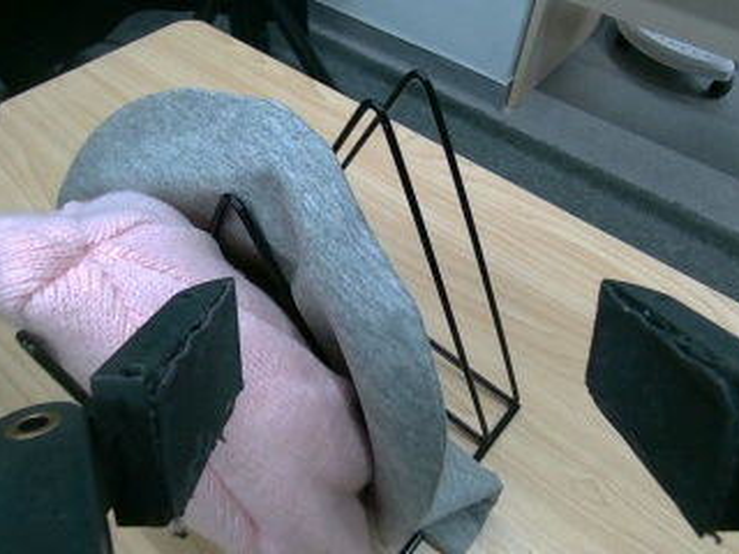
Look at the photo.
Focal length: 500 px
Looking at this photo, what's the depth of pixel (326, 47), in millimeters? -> ~1601 mm
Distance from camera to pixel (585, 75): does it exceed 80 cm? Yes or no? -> yes
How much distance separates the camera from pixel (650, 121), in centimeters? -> ~141.4 cm
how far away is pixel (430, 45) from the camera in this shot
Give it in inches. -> ~57.1 in
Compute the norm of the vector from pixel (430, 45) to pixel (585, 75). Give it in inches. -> ~19.7 in
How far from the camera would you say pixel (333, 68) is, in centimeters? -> ~153.3 cm
